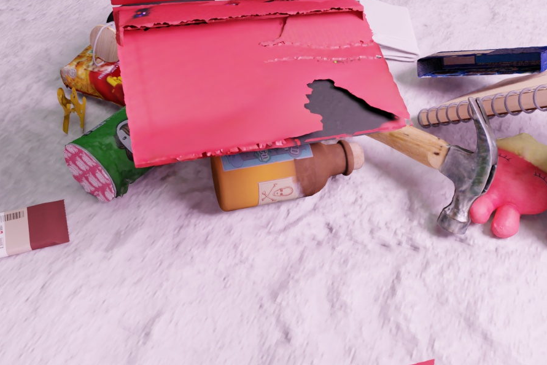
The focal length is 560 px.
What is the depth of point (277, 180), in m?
0.554
